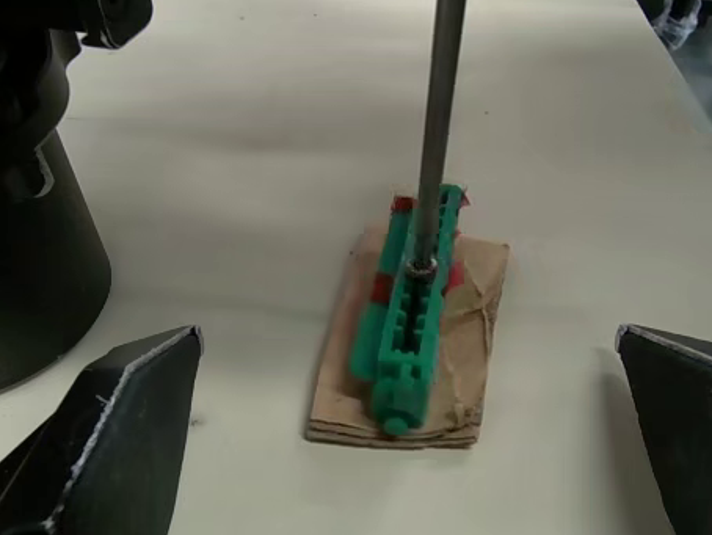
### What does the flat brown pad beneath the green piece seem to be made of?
Cardboard

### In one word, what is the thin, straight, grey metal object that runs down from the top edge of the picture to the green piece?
Rod

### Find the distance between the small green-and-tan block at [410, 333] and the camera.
98mm

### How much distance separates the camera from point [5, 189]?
86mm

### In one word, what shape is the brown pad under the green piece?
Rectangle

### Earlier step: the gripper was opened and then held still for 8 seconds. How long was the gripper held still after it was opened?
8 seconds

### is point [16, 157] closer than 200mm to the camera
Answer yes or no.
yes

